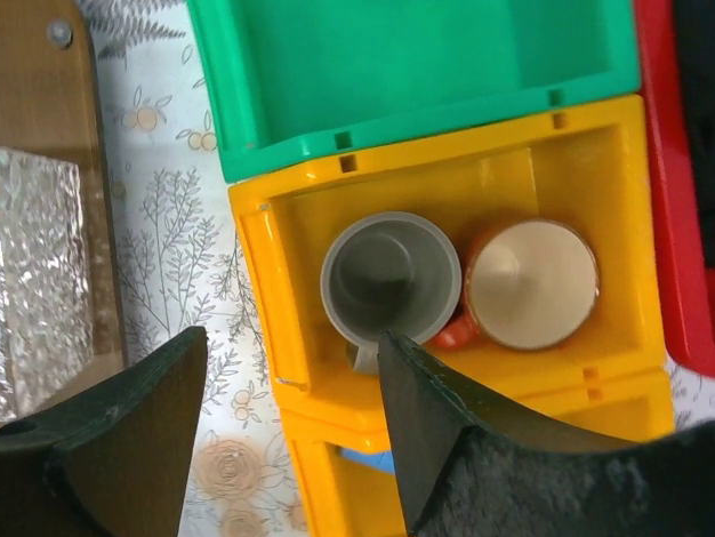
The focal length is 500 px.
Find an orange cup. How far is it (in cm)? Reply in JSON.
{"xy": [531, 282], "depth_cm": 23.2}
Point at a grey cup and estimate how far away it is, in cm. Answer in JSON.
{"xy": [391, 278], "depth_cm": 27.5}
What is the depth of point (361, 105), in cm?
27.1
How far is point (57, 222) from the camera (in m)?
0.221
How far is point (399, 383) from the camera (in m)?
0.119
